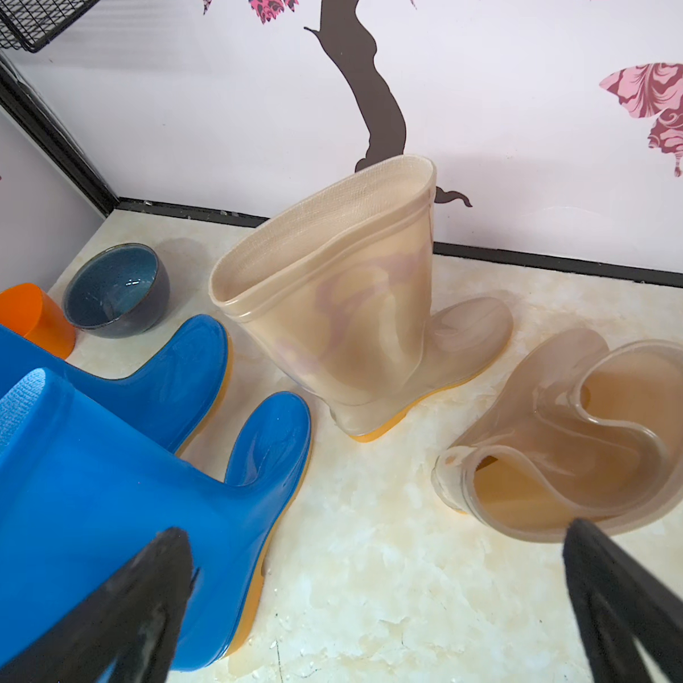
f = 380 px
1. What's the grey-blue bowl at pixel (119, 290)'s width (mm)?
148 millimetres.
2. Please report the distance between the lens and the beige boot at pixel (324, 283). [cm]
25.4 centimetres.
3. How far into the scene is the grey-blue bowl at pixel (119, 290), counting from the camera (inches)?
23.4 inches.
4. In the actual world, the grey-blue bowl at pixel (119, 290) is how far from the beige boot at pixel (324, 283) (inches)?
19.6 inches.
